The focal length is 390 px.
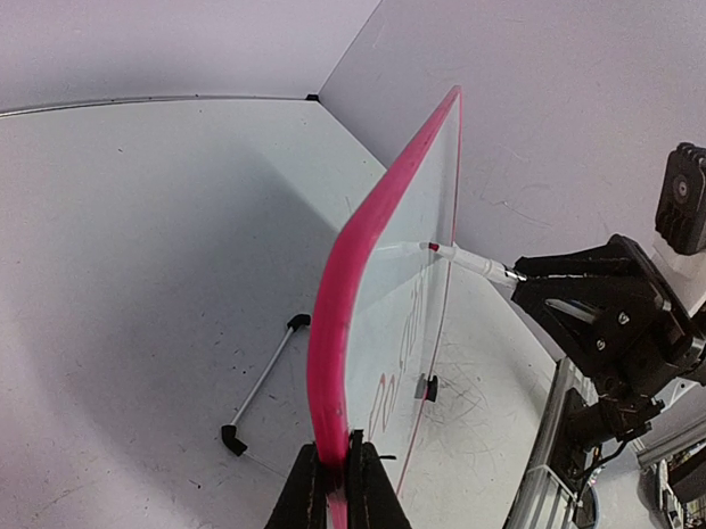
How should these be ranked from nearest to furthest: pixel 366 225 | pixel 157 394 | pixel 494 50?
pixel 366 225 < pixel 157 394 < pixel 494 50

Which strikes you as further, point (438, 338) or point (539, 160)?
point (539, 160)

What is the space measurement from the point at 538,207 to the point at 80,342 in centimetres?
67.6

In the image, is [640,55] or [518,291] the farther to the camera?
[640,55]

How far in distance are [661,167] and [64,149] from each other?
33.05 inches

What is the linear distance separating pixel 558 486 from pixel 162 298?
529 mm

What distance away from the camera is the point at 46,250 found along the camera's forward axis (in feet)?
0.871

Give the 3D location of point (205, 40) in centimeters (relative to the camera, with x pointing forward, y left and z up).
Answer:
(49.4, 22.3, 34.2)

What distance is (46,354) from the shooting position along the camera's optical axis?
0.221 metres

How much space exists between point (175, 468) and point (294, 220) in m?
0.325

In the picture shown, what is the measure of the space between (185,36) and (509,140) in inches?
21.86

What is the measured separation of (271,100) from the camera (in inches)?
26.03

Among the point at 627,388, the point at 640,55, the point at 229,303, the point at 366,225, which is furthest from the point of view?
the point at 640,55

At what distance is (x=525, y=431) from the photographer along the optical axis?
1.535 feet

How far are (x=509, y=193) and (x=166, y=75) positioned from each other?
0.605 m

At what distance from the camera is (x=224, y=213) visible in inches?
16.57

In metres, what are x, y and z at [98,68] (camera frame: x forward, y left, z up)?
(0.401, 0.344, 0.266)

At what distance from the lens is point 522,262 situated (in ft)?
0.647

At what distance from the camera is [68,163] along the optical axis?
1.083ft

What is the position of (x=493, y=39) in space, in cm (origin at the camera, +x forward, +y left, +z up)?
(57.5, -25.1, 39.6)

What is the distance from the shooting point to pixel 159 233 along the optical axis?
0.352 meters

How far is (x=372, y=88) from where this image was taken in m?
0.735

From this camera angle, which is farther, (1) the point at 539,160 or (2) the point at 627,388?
(1) the point at 539,160
